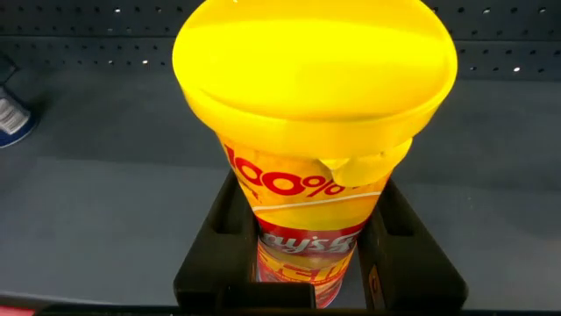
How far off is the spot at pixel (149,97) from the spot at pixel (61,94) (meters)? 0.121 m
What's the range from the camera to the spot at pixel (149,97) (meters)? 0.357 m
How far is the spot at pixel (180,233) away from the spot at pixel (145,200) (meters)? 0.052 m
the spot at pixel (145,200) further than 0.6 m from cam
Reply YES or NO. NO
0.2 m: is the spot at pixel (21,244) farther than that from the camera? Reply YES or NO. YES
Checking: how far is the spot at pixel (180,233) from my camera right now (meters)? 0.248 m
